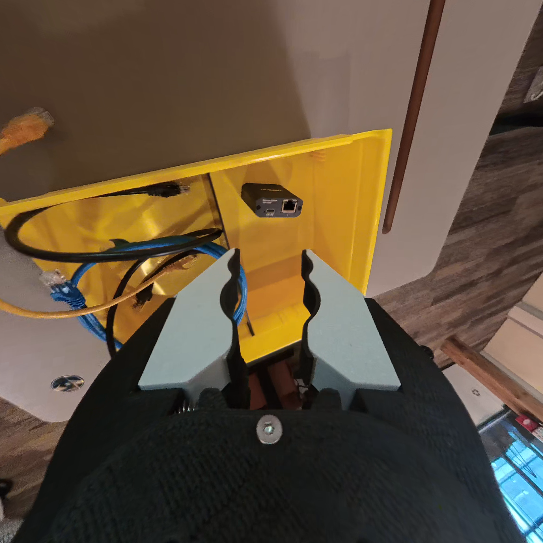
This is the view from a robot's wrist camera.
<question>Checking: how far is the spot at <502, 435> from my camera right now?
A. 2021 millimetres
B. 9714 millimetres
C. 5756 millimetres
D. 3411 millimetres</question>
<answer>D</answer>
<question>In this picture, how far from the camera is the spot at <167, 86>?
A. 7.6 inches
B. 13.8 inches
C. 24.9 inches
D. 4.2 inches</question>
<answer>A</answer>
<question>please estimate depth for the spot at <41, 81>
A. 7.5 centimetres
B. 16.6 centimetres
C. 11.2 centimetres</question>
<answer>B</answer>
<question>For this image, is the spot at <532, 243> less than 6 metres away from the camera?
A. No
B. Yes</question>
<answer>B</answer>
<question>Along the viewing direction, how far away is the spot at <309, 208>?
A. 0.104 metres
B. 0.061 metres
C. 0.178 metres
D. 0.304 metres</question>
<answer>D</answer>
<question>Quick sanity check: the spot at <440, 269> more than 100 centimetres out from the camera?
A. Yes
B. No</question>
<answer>A</answer>
